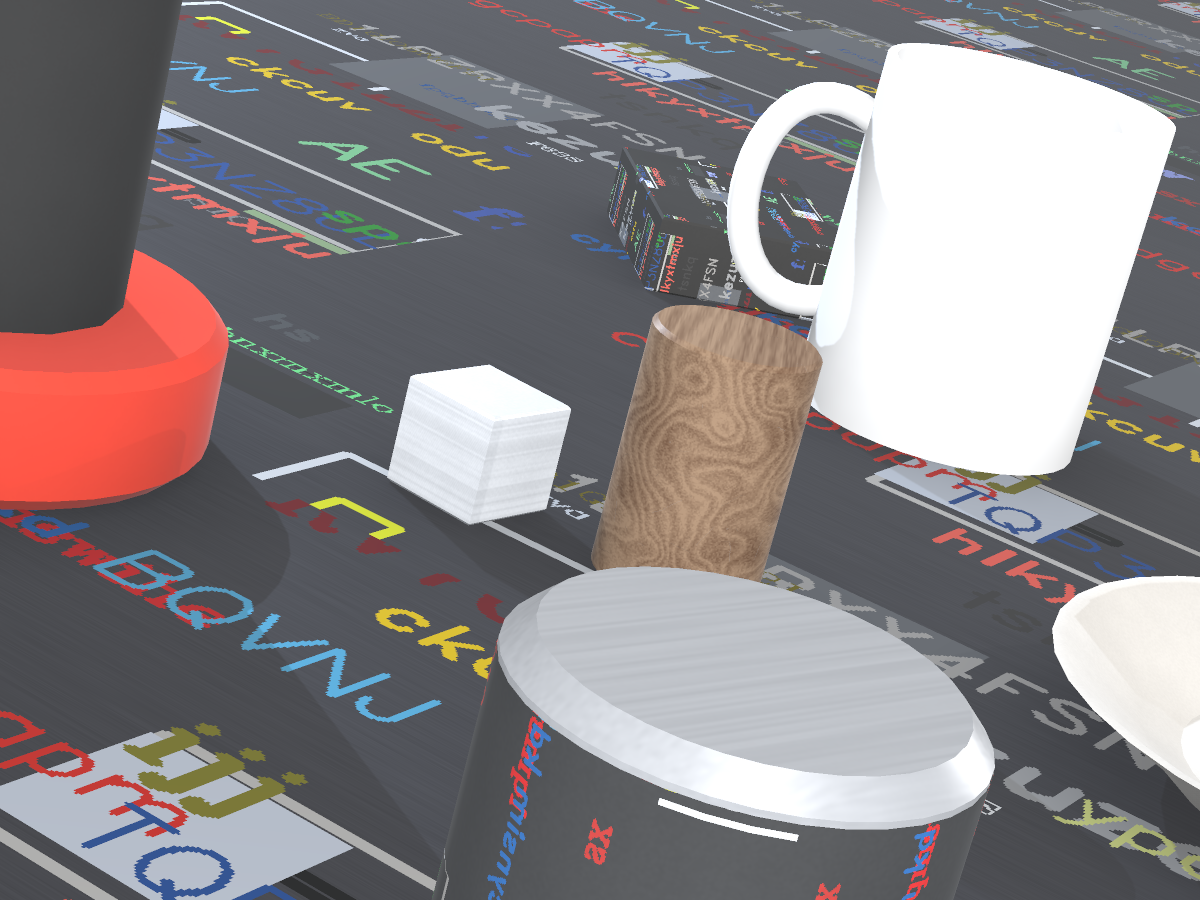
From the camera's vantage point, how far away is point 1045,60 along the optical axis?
158.4cm

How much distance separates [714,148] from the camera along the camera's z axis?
118.0 centimetres

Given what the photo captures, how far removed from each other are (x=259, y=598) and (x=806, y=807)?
327 mm

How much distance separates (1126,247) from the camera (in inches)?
33.53

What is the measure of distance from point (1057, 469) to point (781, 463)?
212 mm

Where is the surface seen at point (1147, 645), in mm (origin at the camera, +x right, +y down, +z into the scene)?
(139, 50, 713)

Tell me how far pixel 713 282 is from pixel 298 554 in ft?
1.041

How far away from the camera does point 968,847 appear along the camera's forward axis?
14.01 inches

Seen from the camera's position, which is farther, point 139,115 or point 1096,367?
point 1096,367

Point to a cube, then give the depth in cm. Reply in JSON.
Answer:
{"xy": [478, 443], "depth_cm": 70.9}

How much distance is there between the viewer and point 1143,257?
1183 mm

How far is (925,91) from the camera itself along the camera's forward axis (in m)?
0.835

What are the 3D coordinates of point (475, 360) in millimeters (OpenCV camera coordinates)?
(-37, -27, 841)

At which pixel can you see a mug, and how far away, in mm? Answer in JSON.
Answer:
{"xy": [966, 251], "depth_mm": 835}

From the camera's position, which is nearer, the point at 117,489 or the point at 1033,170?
the point at 117,489

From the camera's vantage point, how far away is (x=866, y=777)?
337mm

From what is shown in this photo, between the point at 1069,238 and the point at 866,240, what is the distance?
62 mm

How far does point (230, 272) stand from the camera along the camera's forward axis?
0.864m

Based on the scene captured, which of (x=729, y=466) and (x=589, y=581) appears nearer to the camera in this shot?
(x=589, y=581)
